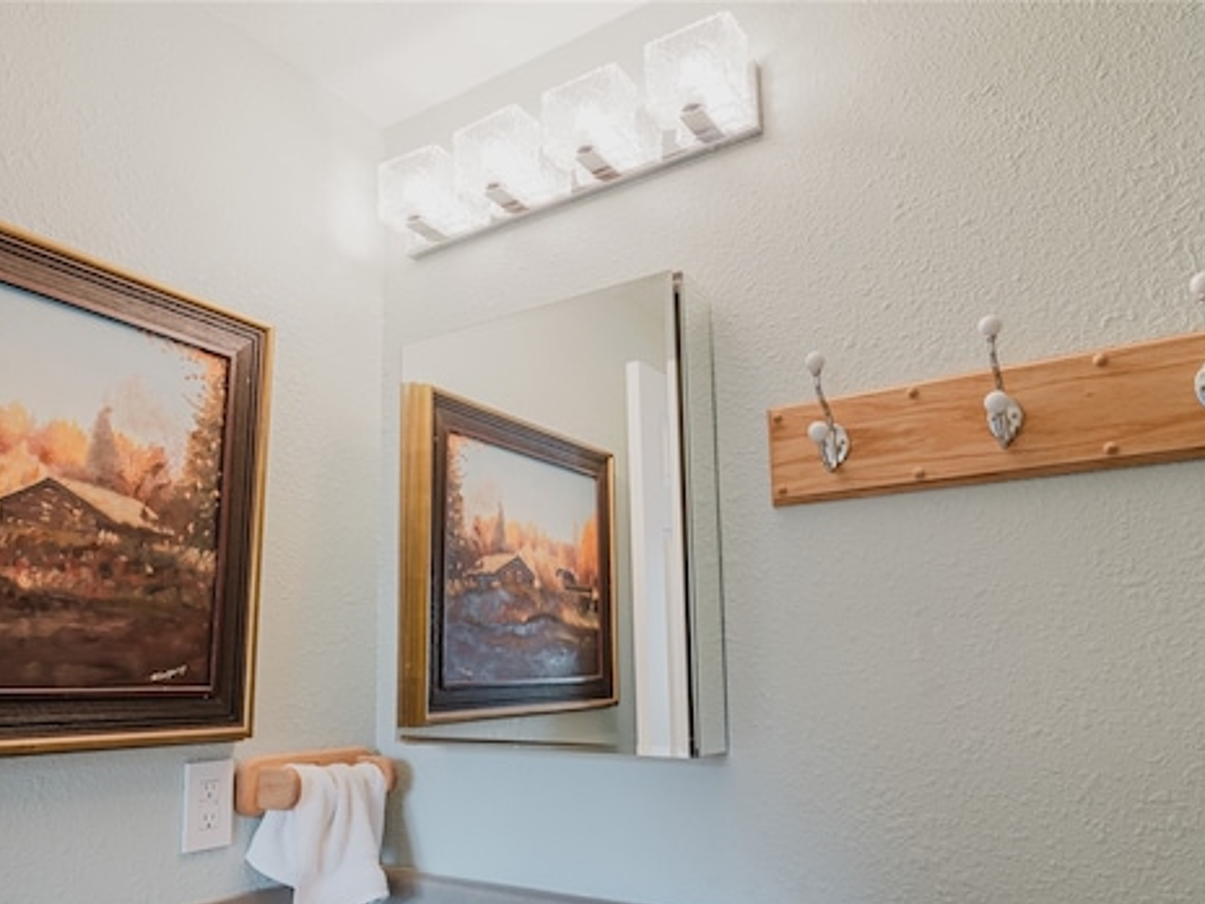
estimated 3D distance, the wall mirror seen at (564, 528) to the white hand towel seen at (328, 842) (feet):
1.8
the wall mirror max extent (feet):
2.0
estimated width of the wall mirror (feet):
1.4
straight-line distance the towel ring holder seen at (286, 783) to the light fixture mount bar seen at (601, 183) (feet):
3.1
